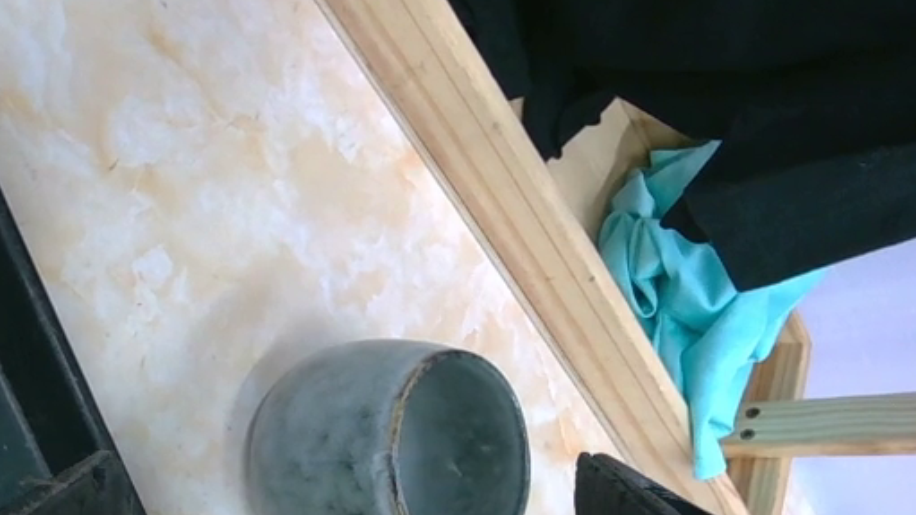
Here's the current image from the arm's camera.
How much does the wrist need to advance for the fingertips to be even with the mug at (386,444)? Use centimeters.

Something like 6.3 cm.

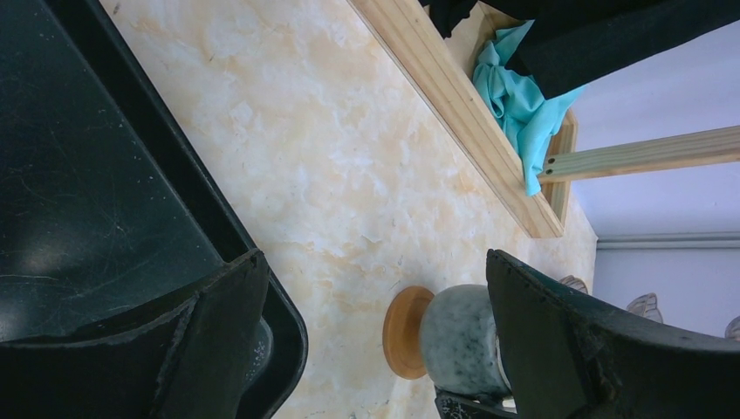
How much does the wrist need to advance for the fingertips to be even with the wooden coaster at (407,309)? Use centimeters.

Something like 8.3 cm.

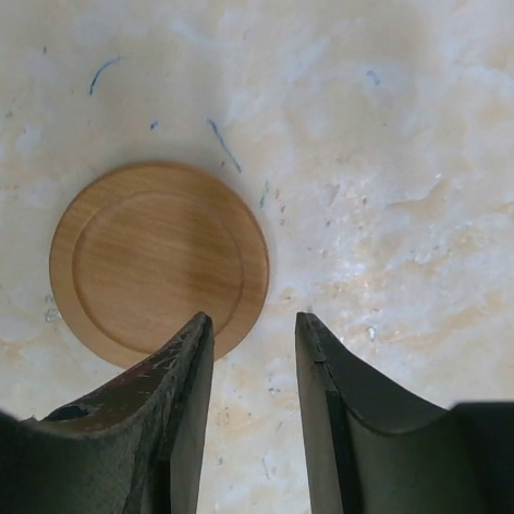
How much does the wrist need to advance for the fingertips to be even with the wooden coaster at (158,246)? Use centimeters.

Something like 4.7 cm.

